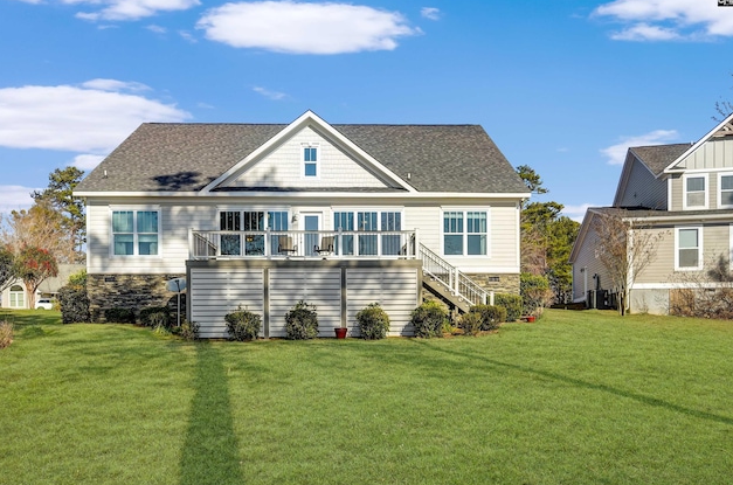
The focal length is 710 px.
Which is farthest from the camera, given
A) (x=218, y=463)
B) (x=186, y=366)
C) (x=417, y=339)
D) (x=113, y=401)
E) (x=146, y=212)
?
(x=146, y=212)

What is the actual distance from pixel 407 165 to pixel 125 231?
10098 millimetres

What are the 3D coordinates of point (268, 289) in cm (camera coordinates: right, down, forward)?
(-273, 130, 1991)

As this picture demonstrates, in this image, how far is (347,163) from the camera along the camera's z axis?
78.5ft

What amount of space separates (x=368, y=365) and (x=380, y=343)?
152 inches

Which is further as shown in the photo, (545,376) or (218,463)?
(545,376)

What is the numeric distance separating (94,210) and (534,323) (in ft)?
48.9

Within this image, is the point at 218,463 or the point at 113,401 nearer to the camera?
the point at 218,463

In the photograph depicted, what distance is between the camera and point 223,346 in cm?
1774

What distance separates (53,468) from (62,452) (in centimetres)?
54

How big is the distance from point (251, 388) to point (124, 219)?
13.5 m

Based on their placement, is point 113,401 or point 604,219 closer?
point 113,401

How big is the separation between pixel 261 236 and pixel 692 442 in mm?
16684

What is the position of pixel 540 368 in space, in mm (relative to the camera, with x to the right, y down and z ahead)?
(3411, 2472, 13999)

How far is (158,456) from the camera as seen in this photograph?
868 cm

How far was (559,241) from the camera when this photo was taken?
162ft

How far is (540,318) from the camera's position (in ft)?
78.7

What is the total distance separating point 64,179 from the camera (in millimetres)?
62142

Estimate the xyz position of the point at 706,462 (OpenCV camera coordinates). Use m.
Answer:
(3.94, 2.55, 8.29)

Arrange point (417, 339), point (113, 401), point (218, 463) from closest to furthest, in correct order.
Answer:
point (218, 463) < point (113, 401) < point (417, 339)

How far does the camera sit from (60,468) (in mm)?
8310

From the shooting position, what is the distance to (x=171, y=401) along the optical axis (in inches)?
451

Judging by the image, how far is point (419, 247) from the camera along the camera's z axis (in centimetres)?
2148
